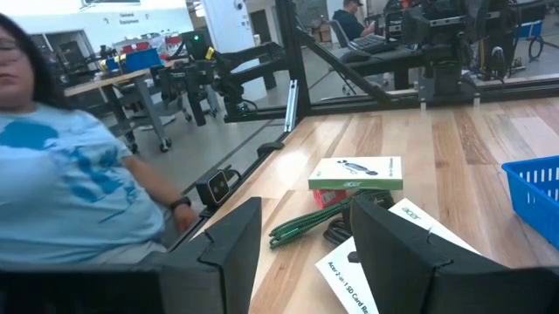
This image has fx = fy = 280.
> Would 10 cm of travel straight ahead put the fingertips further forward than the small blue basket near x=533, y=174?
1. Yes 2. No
2
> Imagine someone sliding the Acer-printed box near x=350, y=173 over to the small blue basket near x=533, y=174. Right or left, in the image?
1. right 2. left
1
